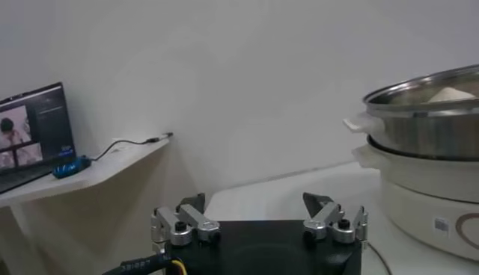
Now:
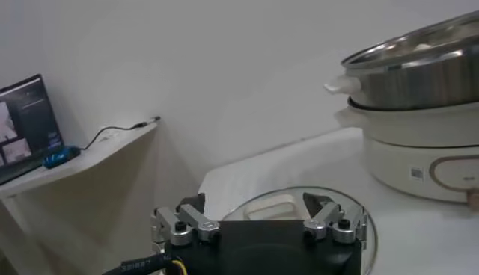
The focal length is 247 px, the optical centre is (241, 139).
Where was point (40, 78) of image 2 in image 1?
[60, 85]
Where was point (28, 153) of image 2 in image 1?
[40, 158]
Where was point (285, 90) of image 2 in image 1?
[300, 117]
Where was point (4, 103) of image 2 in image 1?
[23, 107]
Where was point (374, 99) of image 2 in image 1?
[398, 143]
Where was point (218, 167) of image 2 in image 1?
[225, 189]
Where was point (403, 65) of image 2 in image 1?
[429, 113]
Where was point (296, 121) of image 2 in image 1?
[309, 149]
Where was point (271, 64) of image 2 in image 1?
[288, 91]
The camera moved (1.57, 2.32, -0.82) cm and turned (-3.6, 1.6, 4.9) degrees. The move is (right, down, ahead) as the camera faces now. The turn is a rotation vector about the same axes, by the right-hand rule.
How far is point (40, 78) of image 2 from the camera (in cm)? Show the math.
Same point in image 1: (60, 85)
Lens distortion: small
With the camera's turn undone = (60, 85) rotated by (3.6, -1.6, -4.9) degrees = (42, 84)
Disparity in y = 84 − 78 = 6 px, too small to triangulate
Estimated depth ≈ 74.3 cm
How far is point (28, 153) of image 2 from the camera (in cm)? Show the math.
Same point in image 1: (40, 158)
Lens distortion: small
With the camera's turn undone = (40, 158) rotated by (3.6, -1.6, -4.9) degrees = (31, 160)
Disparity in y = 160 − 153 = 7 px, too small to triangulate
Estimated depth ≈ 76.5 cm
